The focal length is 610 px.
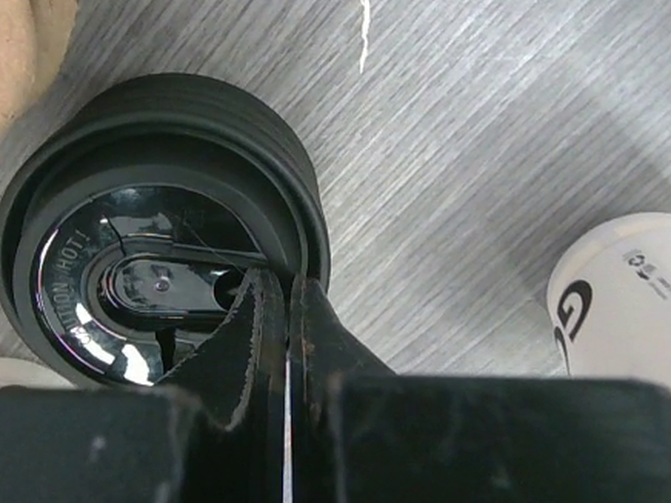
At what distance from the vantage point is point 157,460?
0.106ft

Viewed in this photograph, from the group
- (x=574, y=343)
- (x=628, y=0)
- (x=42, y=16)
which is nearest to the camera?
(x=42, y=16)

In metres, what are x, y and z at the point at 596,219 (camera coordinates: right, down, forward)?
(0.089, -0.011, 0.211)

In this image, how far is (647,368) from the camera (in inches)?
6.31

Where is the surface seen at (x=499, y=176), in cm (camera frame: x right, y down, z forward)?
(5.4, -2.5, 20.1)

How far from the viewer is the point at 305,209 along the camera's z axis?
0.506 ft

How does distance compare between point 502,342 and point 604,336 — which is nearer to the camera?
point 604,336

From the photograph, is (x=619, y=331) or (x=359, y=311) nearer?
(x=619, y=331)

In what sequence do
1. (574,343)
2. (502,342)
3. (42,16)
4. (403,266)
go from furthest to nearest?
(502,342) → (403,266) → (574,343) → (42,16)

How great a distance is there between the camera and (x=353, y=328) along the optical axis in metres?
0.231

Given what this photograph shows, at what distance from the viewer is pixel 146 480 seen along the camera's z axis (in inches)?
1.24

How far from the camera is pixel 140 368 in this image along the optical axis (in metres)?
0.154

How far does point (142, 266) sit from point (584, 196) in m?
0.145

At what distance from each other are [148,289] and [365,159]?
0.084 metres

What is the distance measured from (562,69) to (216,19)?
10.5cm

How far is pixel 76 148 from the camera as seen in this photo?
0.139 meters

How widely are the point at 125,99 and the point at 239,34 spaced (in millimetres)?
41

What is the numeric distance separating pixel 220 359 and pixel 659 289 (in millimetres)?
135

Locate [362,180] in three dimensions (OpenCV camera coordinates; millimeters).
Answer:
(9, -23, 199)

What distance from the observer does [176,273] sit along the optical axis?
0.144 metres

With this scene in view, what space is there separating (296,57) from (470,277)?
10.0cm

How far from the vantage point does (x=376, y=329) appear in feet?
0.761
